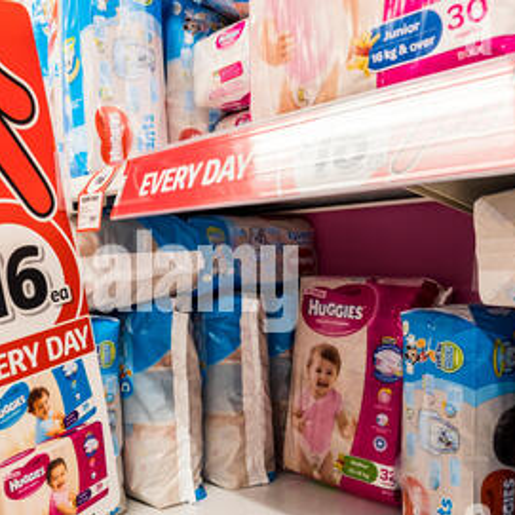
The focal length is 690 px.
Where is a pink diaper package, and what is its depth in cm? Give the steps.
Location: (352, 381)
Edge pixels: (339, 487), (363, 280)
Size in pixels = √((363 − 339)² + (487 − 280)²) = 208 px
Real size ≈ 38.2 cm
Distance = focal length × real size / size in pixels = 690 × 38.2 / 208 = 126.7 cm
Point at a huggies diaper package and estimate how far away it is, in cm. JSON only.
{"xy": [464, 432], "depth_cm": 97.6}
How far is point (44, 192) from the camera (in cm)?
109.6
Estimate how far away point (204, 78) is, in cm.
129.2
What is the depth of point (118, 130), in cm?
126.3
